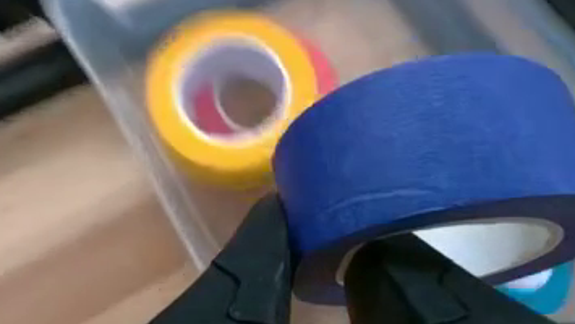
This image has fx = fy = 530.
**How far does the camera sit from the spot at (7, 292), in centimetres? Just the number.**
21.5

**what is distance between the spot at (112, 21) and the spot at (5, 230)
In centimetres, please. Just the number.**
10.1

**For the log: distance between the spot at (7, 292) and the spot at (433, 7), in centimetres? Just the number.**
24.0

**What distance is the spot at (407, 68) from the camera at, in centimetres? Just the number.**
8.7

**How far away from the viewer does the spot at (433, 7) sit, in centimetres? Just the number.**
26.9

